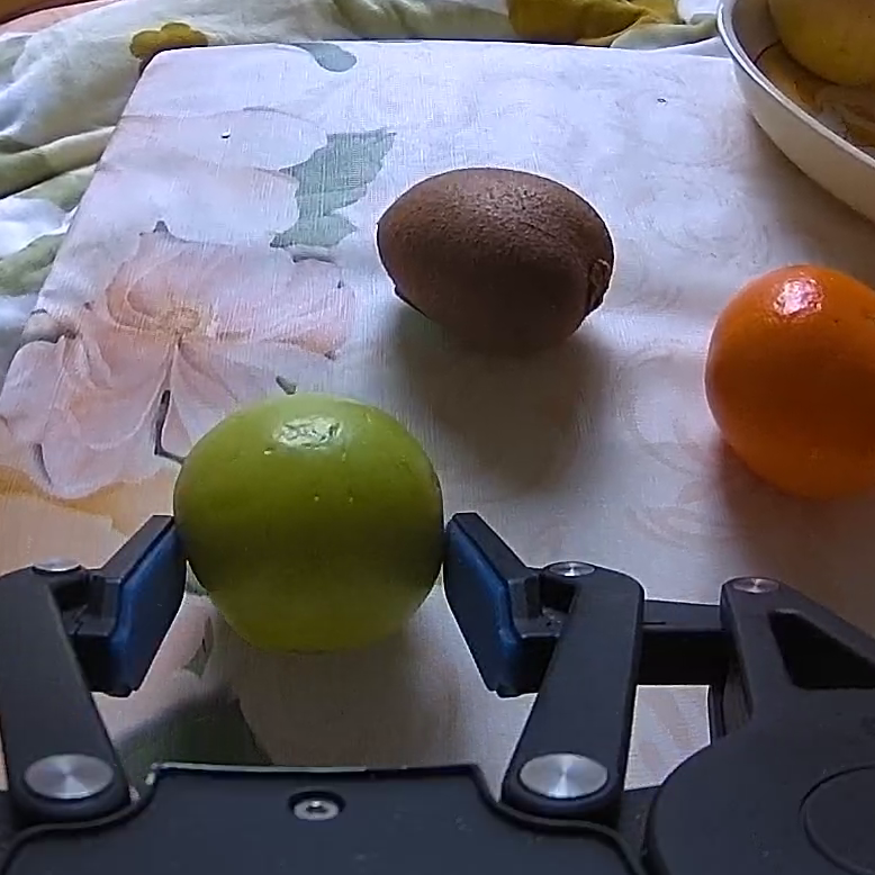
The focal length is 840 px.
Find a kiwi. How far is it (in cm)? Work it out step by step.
Position in the image: (498, 256)
Endpoints: (408, 189), (586, 315)
Size in pixels = √((586 - 408)² + (315 - 189)²) = 218 px
Physical size ≈ 5.5 cm
Distance from the camera = focal length · physical size / size in pixels = 840 · 5.5 / 218 = 21.2 cm
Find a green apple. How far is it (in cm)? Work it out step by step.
Position in the image: (305, 505)
Endpoints: (186, 549), (440, 495)
Size in pixels = √((440 - 186)² + (549 - 495)²) = 260 px
Physical size ≈ 4.4 cm
Distance from the camera = focal length · physical size / size in pixels = 840 · 4.4 / 260 = 14.2 cm
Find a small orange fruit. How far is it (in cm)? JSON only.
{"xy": [818, 368], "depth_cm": 15.8}
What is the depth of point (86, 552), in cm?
18.6
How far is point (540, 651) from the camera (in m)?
0.099
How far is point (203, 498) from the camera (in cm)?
13.8
